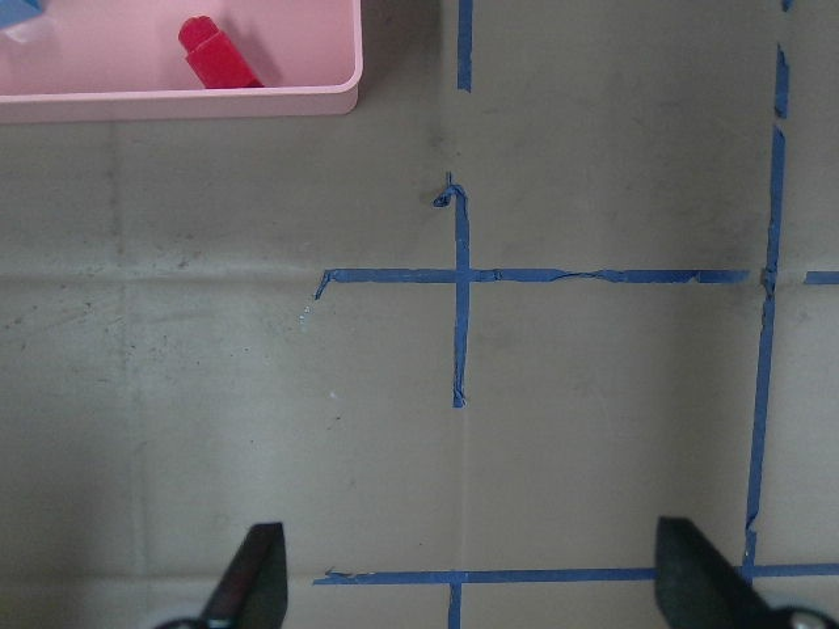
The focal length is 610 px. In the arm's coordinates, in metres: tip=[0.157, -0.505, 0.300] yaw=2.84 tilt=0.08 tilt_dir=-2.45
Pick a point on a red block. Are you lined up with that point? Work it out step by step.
Red block: at (214, 58)
Going straight down, the gripper lands at: (423, 371)
Error right in the picture ≈ -0.134 m
Error up in the picture ≈ 0.220 m
Picture right, in the arm's axes = (cos(yaw), sin(yaw)) = (cos(2.84), sin(2.84)) = (-0.955, 0.297)
Picture up, in the arm's axes = (-sin(yaw), cos(yaw)) = (-0.297, -0.955)
Move = error right × picture right + error up × picture up = -0.134 × (-0.955, 0.297) + 0.220 × (-0.297, -0.955) = (0.063, -0.250) m
Goal = tip + move = (0.157, -0.505) + (0.063, -0.250) = (0.220, -0.755) m
Length of the move = √(0.063² + (-0.250)²) = 0.258 m
Lined up (within 0.02 m)? 0.258 ≥ 0.02, so no
